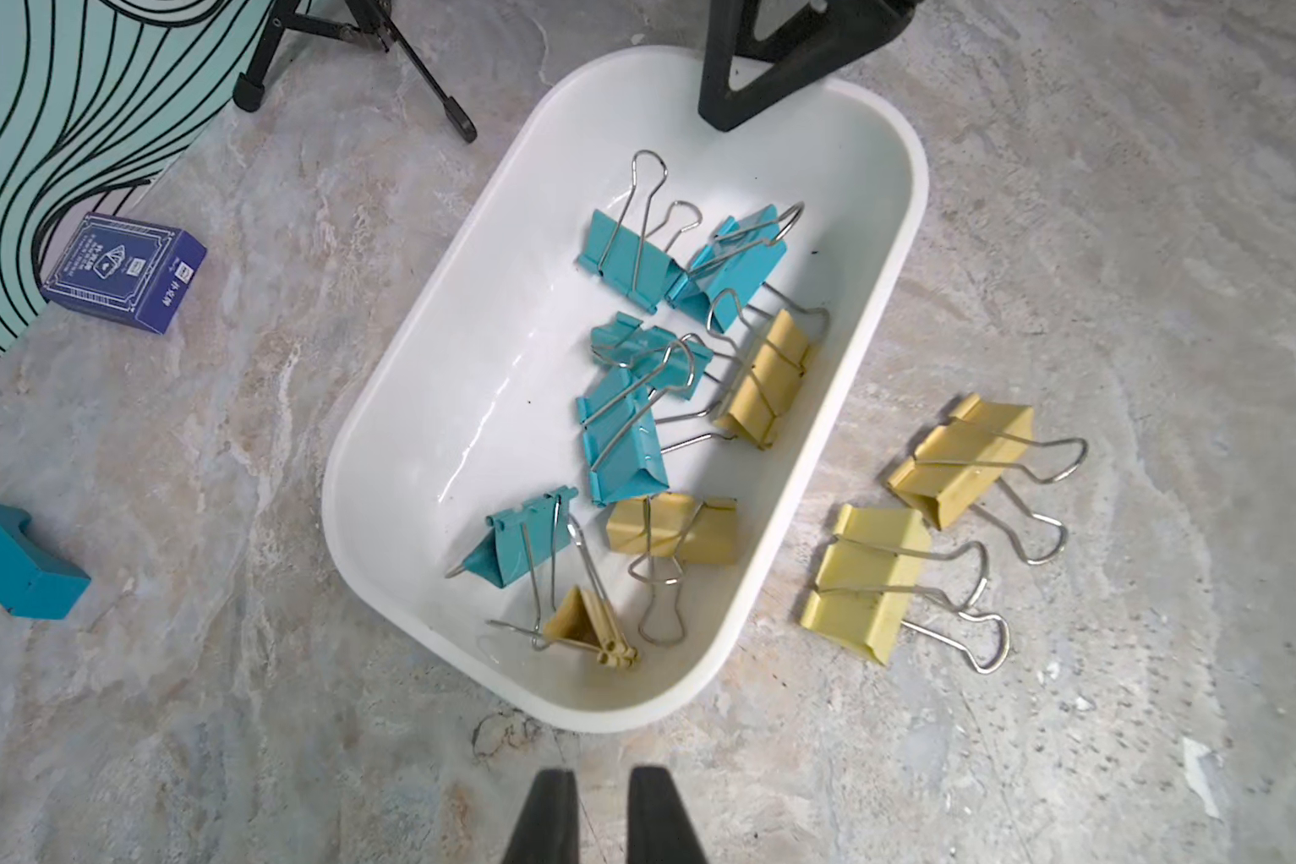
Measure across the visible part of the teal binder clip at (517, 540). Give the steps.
True size ≈ 2.6 cm
Edge pixels: (498, 513), (535, 565)
Apparent size = sqrt((535 - 498)^2 + (565 - 513)^2) = 64 px
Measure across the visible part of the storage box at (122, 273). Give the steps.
True size ≈ 6.3 cm
Edge pixels: (110, 318), (137, 221)
Apparent size = sqrt((137 - 110)^2 + (318 - 221)^2) = 101 px
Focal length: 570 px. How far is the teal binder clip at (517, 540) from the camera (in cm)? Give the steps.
Distance from the camera = focal length * true size / apparent size = 570 * 2.6 / 64 = 23.2 cm
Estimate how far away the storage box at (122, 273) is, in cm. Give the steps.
Distance from the camera = focal length * true size / apparent size = 570 * 6.3 / 101 = 35.6 cm
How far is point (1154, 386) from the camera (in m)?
0.225
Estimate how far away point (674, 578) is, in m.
0.241
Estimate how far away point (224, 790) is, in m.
0.259
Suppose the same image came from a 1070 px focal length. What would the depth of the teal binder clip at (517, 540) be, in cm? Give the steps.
Distance from the camera = focal length * true size / apparent size = 1070 * 2.6 / 64 = 43.5 cm
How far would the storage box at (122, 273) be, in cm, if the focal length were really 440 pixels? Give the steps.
Distance from the camera = focal length * true size / apparent size = 440 * 6.3 / 101 = 27.4 cm
